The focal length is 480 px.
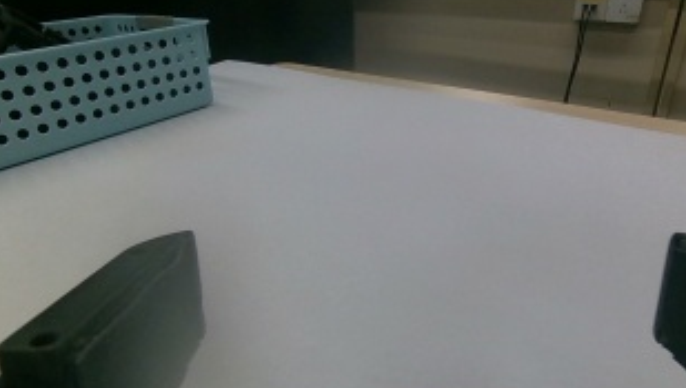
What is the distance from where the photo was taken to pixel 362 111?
0.472 m

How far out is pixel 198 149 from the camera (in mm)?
413

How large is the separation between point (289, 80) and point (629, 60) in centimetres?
114.2

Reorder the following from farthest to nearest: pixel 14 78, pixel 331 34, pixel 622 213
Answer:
1. pixel 331 34
2. pixel 14 78
3. pixel 622 213

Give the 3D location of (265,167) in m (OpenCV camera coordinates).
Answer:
(-0.058, -0.020, 0.373)

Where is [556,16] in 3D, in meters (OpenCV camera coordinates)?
(0.619, -0.514, 1.369)

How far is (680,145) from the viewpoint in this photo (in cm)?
35.5

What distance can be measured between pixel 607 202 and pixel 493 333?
145mm

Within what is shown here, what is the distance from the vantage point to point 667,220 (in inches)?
10.38

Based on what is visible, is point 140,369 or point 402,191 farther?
point 402,191

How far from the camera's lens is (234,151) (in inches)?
15.93

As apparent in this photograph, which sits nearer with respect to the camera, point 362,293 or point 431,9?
point 362,293

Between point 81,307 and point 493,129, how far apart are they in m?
0.388

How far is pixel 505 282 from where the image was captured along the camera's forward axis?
227 millimetres

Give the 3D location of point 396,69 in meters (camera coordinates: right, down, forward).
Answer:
(0.199, -0.452, 1.774)

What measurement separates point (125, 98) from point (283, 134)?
0.483 feet

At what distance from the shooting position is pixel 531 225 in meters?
0.271

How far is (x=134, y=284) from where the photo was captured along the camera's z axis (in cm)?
7.3

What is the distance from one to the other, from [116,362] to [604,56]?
154.8 cm

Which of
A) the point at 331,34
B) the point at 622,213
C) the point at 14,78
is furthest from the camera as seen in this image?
the point at 331,34

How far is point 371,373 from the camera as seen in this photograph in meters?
0.186

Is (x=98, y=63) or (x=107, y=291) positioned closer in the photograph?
(x=107, y=291)

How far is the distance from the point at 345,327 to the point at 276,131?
0.264 meters
